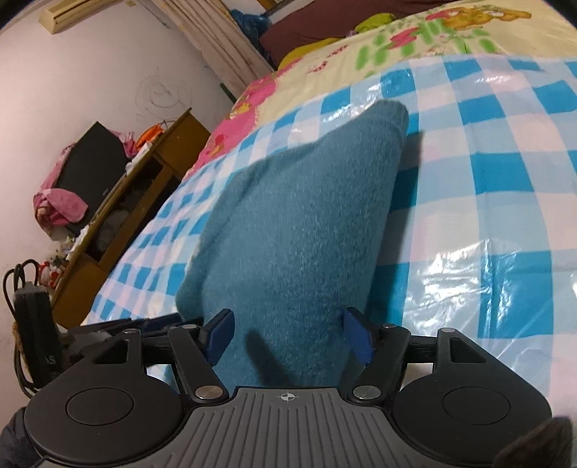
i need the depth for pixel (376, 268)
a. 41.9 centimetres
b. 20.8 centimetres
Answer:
b
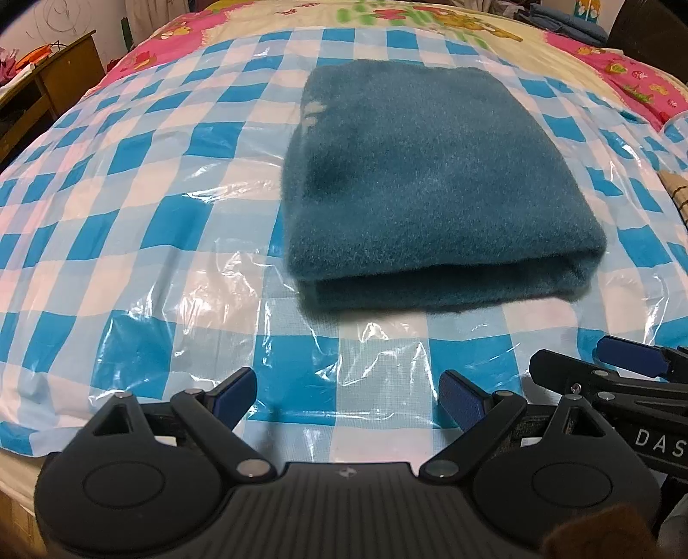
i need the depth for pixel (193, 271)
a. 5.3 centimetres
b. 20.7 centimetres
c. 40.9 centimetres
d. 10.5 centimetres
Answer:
b
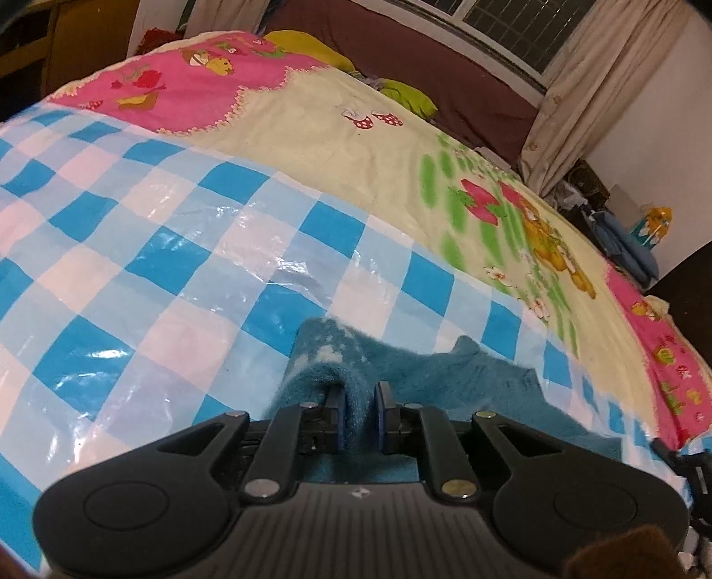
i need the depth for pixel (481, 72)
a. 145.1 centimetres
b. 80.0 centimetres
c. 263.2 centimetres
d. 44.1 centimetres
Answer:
a
